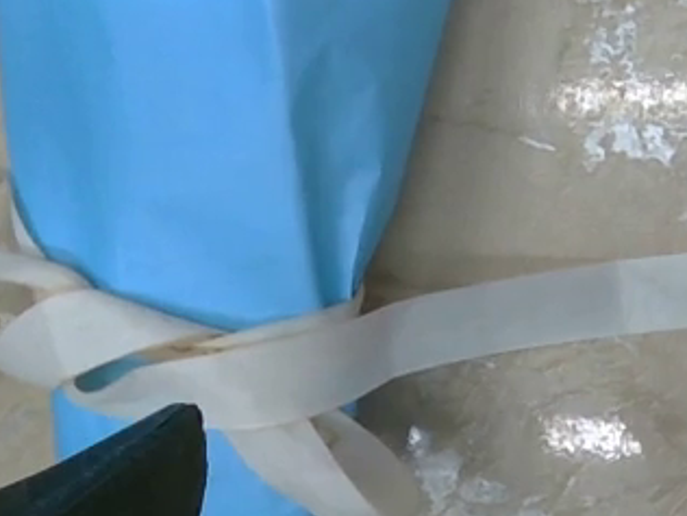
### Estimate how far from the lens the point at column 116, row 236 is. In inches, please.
10.5 in

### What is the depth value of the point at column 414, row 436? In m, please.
0.309 m

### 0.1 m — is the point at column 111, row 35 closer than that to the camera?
nope

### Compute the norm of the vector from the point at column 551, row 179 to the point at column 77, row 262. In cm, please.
15.6 cm

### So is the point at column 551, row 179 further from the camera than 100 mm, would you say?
yep

